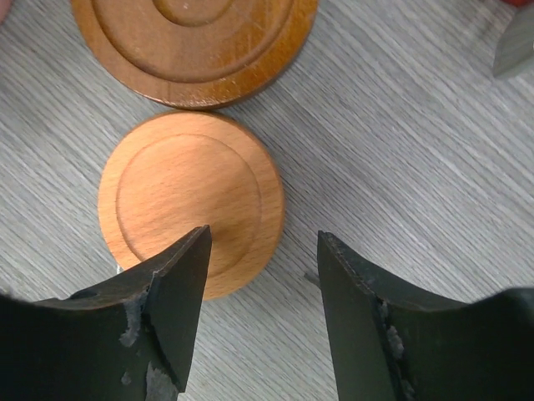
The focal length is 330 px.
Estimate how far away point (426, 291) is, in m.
0.08
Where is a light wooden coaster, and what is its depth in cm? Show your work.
Pixel: (188, 170)
Edge pixels: (105, 167), (281, 232)
Size in the image = √((281 − 105)² + (232 − 167)²) = 188 px
Physical size ≈ 8.8 cm
Distance from the camera = focal length × physical size / size in the image = 330 × 8.8 / 188 = 15.4 cm
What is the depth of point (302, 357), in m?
0.17
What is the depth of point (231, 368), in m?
0.17
